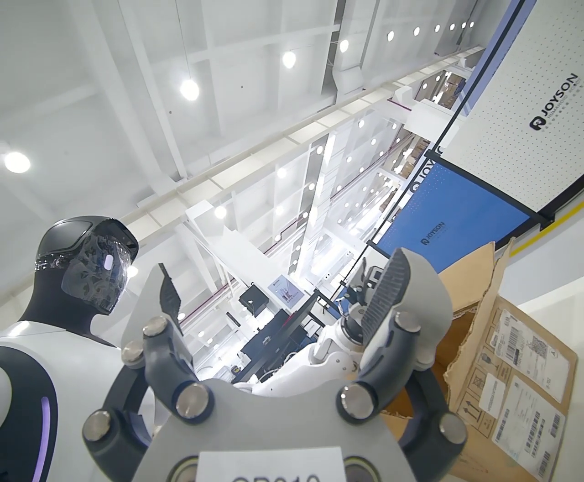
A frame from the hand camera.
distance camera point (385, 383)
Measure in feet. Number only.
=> 0.2
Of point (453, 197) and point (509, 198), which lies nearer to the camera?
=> point (509, 198)
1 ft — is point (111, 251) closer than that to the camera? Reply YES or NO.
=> NO
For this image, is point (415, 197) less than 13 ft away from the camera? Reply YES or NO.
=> YES
